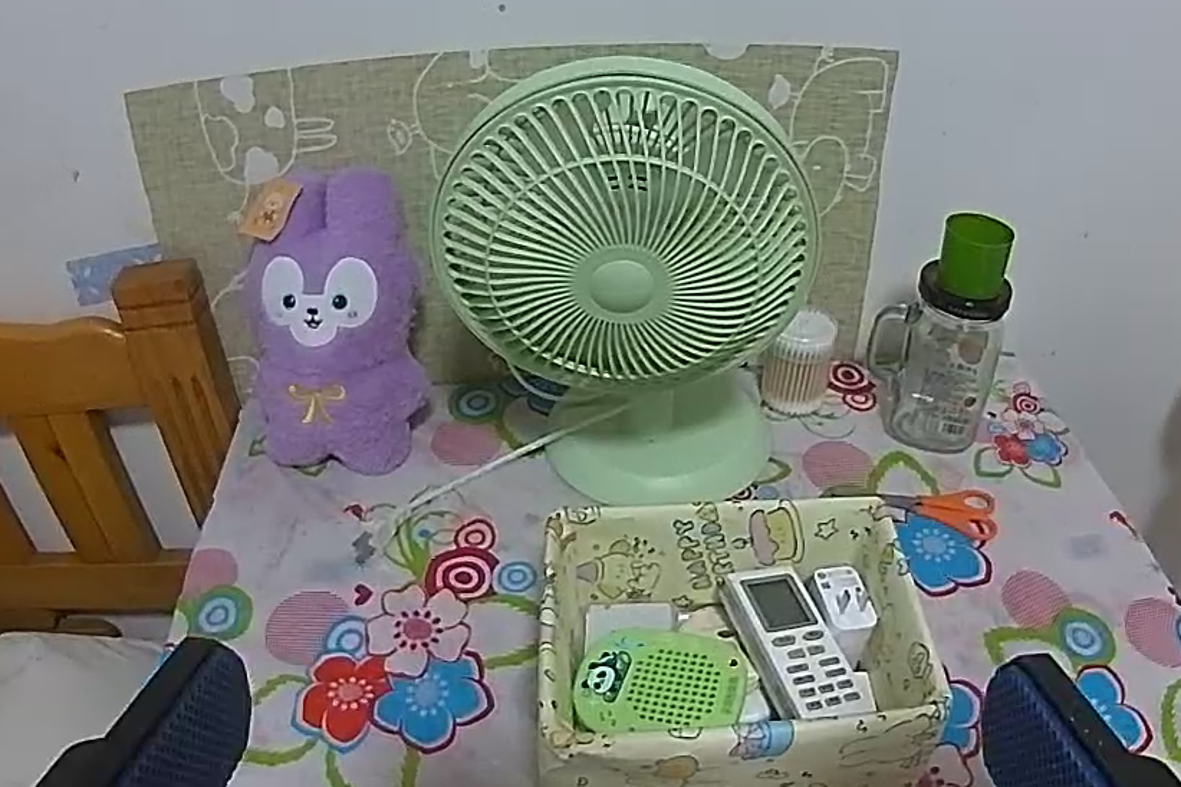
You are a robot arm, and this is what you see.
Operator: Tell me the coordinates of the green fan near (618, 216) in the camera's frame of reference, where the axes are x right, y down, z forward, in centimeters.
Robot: [0.4, -9.1, 44.6]
